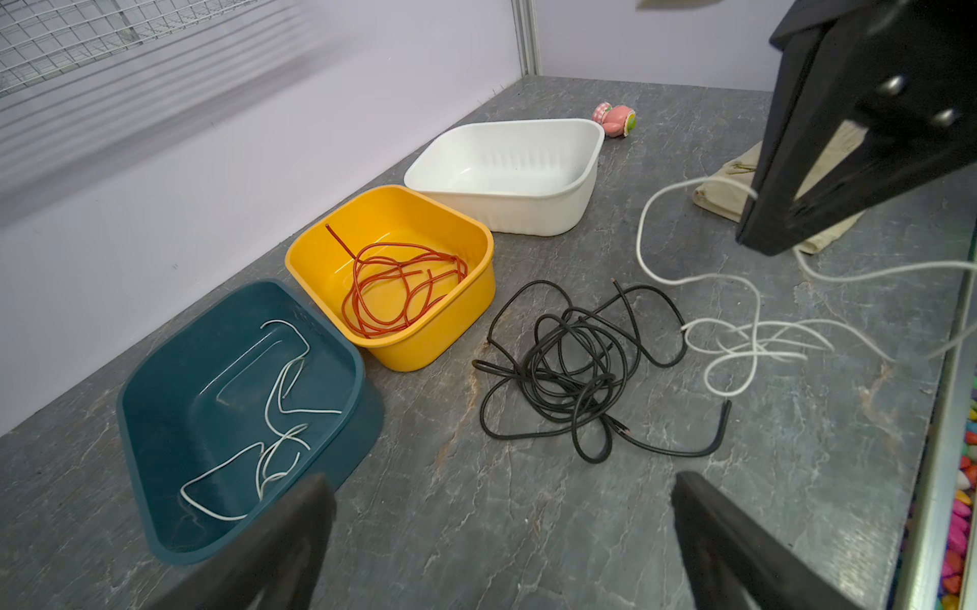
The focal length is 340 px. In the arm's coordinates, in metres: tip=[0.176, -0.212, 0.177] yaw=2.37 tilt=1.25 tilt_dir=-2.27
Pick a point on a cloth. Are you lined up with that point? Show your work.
Cloth: at (724, 200)
Spot straight below the gripper: (550, 587)
Gap right in the image ≈ 0.228 m
Gap up in the image ≈ 0.303 m
Image right, in the arm's axes = (cos(yaw), sin(yaw)) = (cos(2.37), sin(2.37)) = (-0.717, 0.697)
Image up, in the arm's axes = (-sin(yaw), cos(yaw)) = (-0.697, -0.717)
Move = gap right * image right + gap up * image up = 0.228 * (-0.717, 0.697) + 0.303 * (-0.697, -0.717) = (-0.375, -0.058) m
Goal = tip + move = (0.176, -0.212) + (-0.375, -0.058) = (-0.199, -0.270) m
Distance to move = sqrt((-0.375)^2 + (-0.058)^2) = 0.379 m
Lined up (within 0.02 m)? 0.379 >= 0.02, so no
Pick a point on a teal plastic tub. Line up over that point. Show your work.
Teal plastic tub: at (195, 392)
Spot straight below the gripper: (550, 587)
Gap right in the image ≈ -0.356 m
Gap up in the image ≈ 0.163 m
Image right, in the arm's axes = (cos(yaw), sin(yaw)) = (cos(2.37), sin(2.37)) = (-0.717, 0.697)
Image up, in the arm's axes = (-sin(yaw), cos(yaw)) = (-0.697, -0.717)
Move = gap right * image right + gap up * image up = -0.356 * (-0.717, 0.697) + 0.163 * (-0.697, -0.717) = (0.142, -0.365) m
Goal = tip + move = (0.176, -0.212) + (0.142, -0.365) = (0.318, -0.577) m
Distance to move = sqrt(0.142^2 + (-0.365)^2) = 0.392 m
Lined up before the move (within 0.02 m)? 0.392 >= 0.02, so no
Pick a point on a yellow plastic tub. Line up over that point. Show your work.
Yellow plastic tub: at (392, 214)
Spot straight below the gripper: (550, 587)
Gap right in the image ≈ -0.167 m
Gap up in the image ≈ 0.379 m
Image right, in the arm's axes = (cos(yaw), sin(yaw)) = (cos(2.37), sin(2.37)) = (-0.717, 0.697)
Image up, in the arm's axes = (-sin(yaw), cos(yaw)) = (-0.697, -0.717)
Move = gap right * image right + gap up * image up = -0.167 * (-0.717, 0.697) + 0.379 * (-0.697, -0.717) = (-0.144, -0.388) m
Goal = tip + move = (0.176, -0.212) + (-0.144, -0.388) = (0.032, -0.600) m
Distance to move = sqrt((-0.144)^2 + (-0.388)^2) = 0.414 m
Lined up before the move (within 0.02 m)? 0.414 >= 0.02, so no
